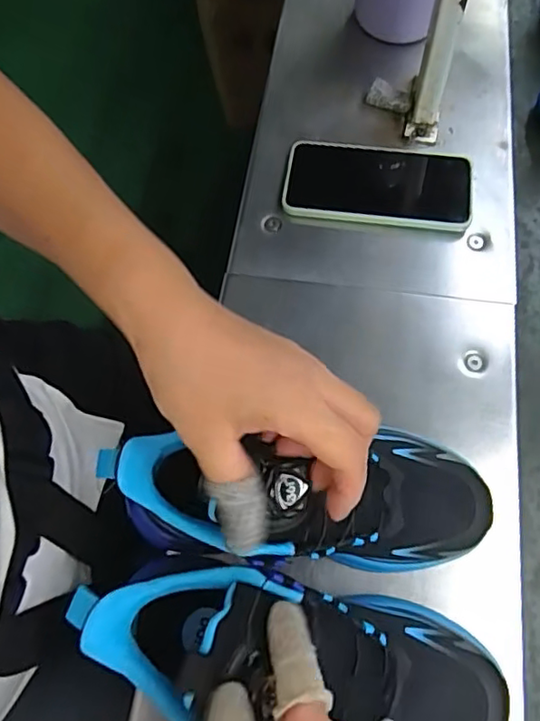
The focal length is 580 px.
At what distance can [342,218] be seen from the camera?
1.605ft

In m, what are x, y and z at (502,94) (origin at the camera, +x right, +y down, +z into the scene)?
(0.232, -0.265, 0.535)

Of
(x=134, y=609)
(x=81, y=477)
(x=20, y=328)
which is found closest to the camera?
(x=134, y=609)

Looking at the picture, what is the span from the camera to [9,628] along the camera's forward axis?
0.363 meters

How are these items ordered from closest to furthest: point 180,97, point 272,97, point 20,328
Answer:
1. point 20,328
2. point 272,97
3. point 180,97

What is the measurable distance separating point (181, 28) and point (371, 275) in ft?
4.961

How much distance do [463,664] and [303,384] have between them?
190 millimetres

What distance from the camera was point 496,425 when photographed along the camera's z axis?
43.7 centimetres

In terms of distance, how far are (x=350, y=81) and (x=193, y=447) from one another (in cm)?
43.3

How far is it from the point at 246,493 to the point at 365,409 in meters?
0.069

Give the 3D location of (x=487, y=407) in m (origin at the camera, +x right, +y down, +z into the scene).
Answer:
(0.169, 0.033, 0.441)

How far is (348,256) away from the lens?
0.481 meters

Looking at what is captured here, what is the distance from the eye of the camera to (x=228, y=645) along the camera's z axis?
0.284 metres

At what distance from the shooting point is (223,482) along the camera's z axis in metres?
0.279

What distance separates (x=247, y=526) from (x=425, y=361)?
23.0cm

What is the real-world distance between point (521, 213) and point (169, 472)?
380 millimetres

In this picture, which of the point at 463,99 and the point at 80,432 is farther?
the point at 463,99

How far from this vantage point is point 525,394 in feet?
1.474

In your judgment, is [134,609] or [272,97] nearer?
[134,609]

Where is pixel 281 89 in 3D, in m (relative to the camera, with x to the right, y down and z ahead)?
(0.014, -0.275, 0.563)

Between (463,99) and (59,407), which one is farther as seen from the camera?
(463,99)

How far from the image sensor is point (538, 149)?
54.3cm

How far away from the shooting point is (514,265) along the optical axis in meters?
0.470
